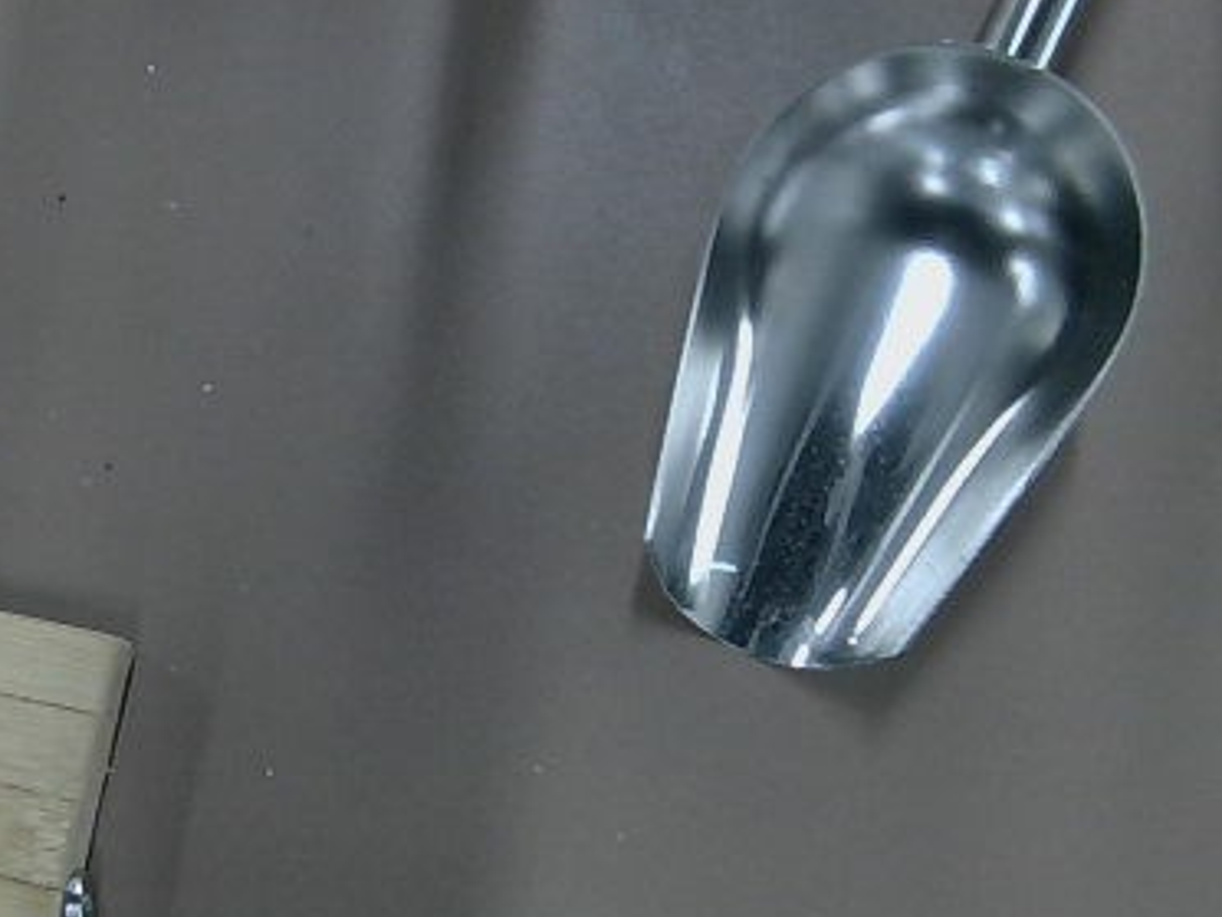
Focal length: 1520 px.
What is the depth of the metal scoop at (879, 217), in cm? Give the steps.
True span ≈ 9.4 cm
Opposite edges: (742, 172), (1131, 302)
Span in the image = √((1131 - 742)² + (302 - 172)²) = 410 px
Distance from the camera = focal length × true span / span in the image = 1520 × 9.4 / 410 = 34.8 cm
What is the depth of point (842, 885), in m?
0.378
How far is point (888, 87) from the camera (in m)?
0.359
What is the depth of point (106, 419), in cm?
41.0
